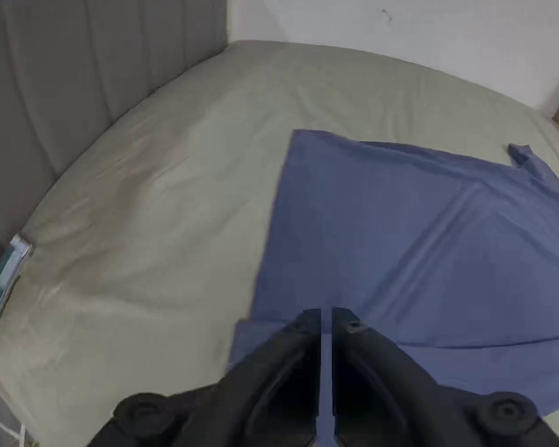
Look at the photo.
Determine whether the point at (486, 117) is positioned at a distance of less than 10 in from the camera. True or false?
False

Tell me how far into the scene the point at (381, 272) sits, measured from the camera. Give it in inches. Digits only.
9.2

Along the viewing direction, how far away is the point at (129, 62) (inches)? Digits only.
16.5

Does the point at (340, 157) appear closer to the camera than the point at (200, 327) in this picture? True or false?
False

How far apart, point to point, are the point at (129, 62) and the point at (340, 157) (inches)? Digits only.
19.3

